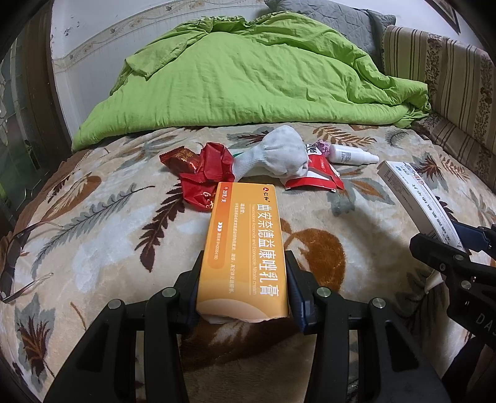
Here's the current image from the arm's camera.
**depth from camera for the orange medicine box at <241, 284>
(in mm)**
Approx. 87 mm

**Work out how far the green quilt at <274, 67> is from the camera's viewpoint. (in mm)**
Approx. 451 mm

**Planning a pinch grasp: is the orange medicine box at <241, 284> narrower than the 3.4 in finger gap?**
Yes

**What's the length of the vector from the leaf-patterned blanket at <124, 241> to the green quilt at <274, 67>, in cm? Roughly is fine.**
Approx. 57 cm

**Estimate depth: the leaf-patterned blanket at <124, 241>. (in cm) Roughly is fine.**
Approx. 16 cm

